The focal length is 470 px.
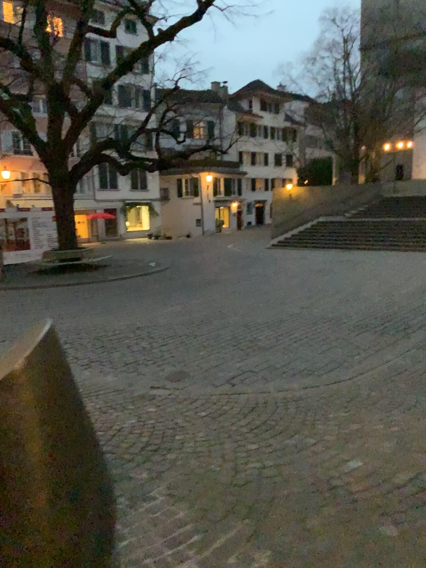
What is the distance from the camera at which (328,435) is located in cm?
360

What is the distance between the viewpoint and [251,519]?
249 centimetres

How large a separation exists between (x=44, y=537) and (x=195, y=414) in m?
2.64

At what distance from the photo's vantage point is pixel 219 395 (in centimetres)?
477

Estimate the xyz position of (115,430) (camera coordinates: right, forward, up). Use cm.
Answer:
(-78, 376, -122)

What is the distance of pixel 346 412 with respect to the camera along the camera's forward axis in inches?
160

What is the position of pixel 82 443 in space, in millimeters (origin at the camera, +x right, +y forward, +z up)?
(-513, 1849, -656)

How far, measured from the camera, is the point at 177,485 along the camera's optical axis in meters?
2.85

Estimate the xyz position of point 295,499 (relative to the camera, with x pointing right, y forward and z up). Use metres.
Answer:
(0.47, 2.68, -1.27)

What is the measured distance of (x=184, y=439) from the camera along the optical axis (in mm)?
3578

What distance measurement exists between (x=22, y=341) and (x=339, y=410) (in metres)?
3.17

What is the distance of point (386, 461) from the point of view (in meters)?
3.08

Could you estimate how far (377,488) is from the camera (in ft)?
9.01

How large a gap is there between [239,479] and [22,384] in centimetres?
179

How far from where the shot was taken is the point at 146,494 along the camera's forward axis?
2744 millimetres
